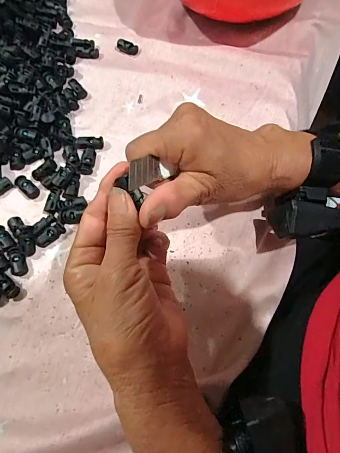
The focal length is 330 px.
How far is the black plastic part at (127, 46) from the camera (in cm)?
41.4
